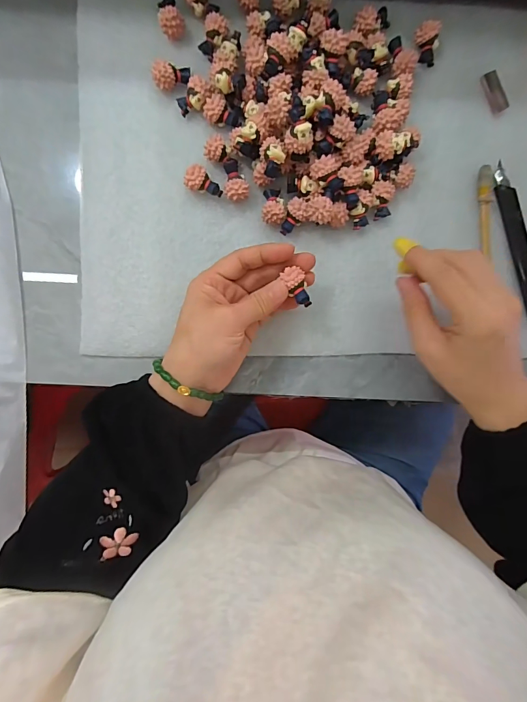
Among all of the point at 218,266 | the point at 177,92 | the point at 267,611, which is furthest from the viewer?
the point at 177,92

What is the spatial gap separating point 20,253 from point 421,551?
0.370 meters

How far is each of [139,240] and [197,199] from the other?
60 millimetres

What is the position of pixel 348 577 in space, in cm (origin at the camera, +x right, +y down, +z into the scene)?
(5.1, 13.4, 22.8)

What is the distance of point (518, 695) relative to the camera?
17.9 cm

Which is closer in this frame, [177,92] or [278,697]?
[278,697]

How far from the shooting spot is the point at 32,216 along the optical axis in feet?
1.026

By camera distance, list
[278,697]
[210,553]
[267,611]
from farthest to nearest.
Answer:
[210,553] → [267,611] → [278,697]

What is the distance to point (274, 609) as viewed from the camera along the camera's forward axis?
20.7 centimetres

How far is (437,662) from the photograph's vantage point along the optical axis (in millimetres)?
184

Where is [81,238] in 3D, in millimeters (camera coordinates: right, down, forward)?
(-150, -94, 310)

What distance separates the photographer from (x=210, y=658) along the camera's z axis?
7.12 inches

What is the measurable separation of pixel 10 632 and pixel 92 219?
0.924 feet

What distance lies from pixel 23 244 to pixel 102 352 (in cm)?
11.1

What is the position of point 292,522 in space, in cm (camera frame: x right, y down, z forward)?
(2.1, 12.0, 26.9)

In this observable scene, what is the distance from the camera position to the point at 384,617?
0.198 meters

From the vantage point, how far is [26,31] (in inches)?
12.11

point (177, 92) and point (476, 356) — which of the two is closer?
point (476, 356)

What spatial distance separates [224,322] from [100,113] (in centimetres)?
21.2

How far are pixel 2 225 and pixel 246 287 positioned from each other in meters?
0.205

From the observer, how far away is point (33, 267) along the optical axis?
0.316 m

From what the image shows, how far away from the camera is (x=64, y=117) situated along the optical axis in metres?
0.307

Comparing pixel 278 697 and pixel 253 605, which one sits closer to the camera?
pixel 278 697
